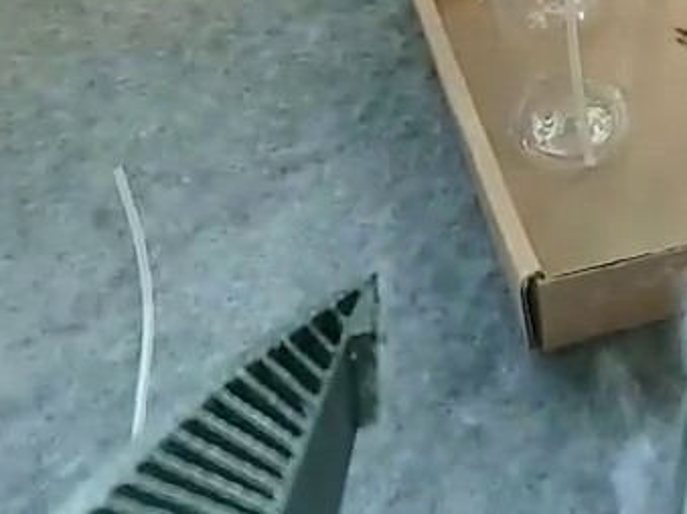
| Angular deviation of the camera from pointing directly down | 33° |
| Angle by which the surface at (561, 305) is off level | 88° |
